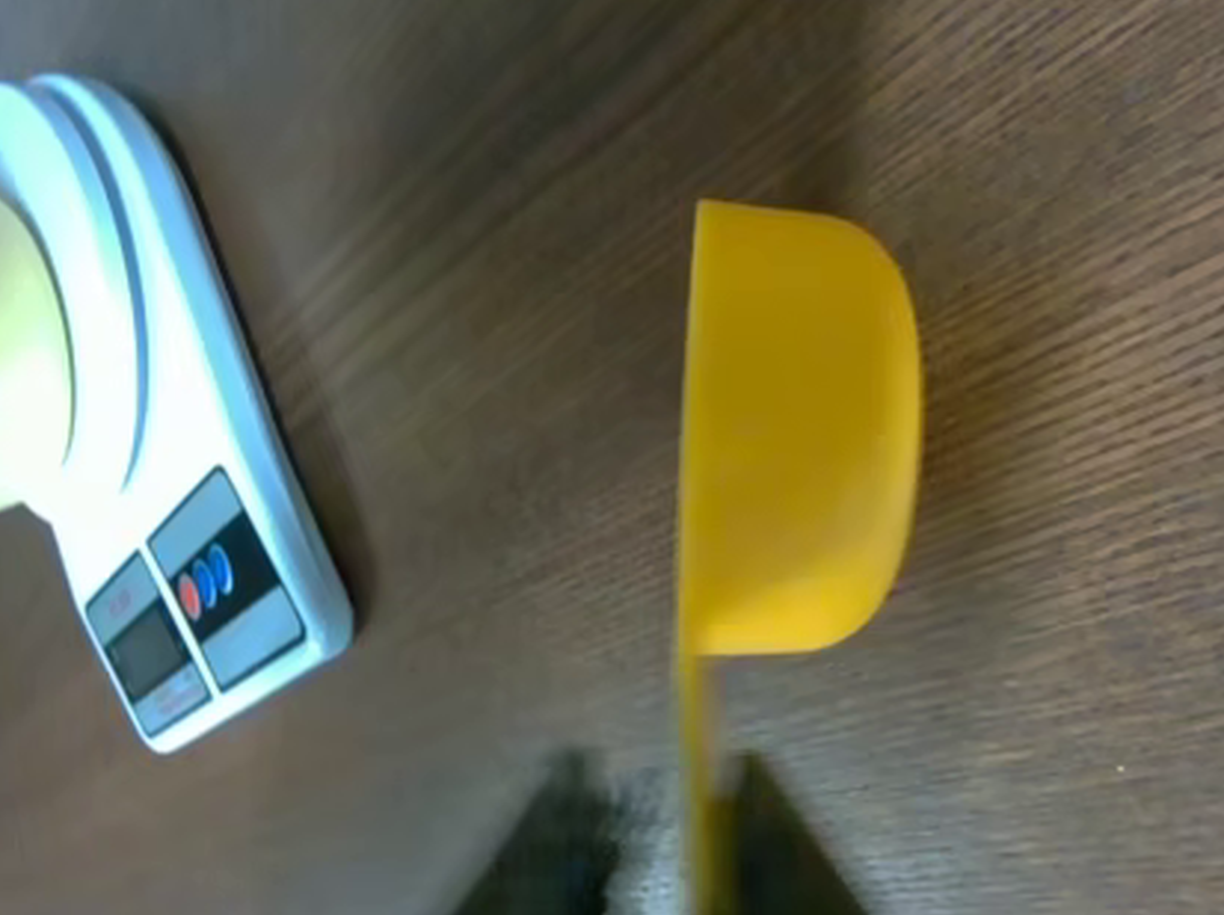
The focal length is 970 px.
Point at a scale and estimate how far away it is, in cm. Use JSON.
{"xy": [194, 555], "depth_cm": 29.4}
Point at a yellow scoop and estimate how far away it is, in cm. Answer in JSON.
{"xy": [801, 451], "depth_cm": 11.0}
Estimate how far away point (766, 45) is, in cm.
16.7
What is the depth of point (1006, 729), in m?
0.157
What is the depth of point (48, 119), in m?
0.281
